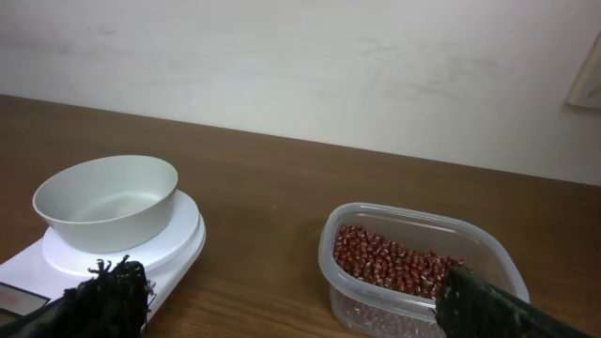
Q: Which way should the white scale at (47,268) slide to get closer to the centre of the photo, right or left?
A: Right
Q: Sorting detections by x ascending, would the bowl at (103,202) come after or before an object sitting exactly at the image centre?
A: Before
Q: After exchanging the two side halves of this picture, would the left half contain the part of the white scale at (47,268)?
A: No
Q: If the camera pans steadily, which direction, left or right, keeps the bowl at (103,202) in view the longest?
A: Left
